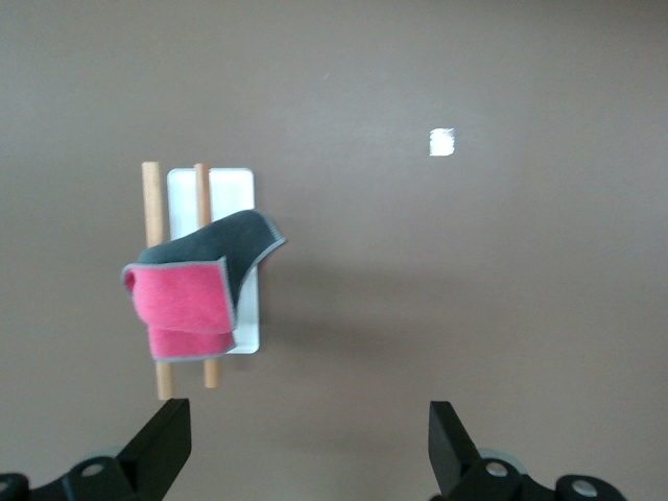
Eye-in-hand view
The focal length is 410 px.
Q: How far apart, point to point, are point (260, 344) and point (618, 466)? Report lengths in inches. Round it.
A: 21
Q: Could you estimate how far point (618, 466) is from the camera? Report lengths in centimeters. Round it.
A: 56
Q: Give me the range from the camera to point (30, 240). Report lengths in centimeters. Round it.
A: 52
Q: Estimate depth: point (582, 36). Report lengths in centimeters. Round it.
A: 47
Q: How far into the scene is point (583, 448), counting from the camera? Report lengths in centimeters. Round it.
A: 55
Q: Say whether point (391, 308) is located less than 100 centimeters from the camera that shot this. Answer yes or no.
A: yes
